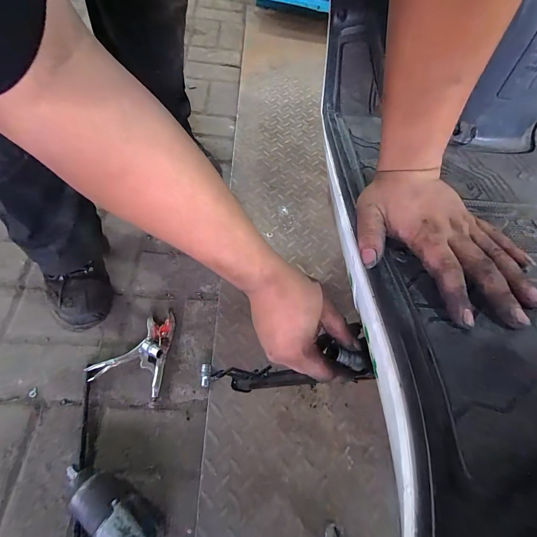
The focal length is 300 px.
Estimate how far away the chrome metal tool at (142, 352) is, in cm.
57.9
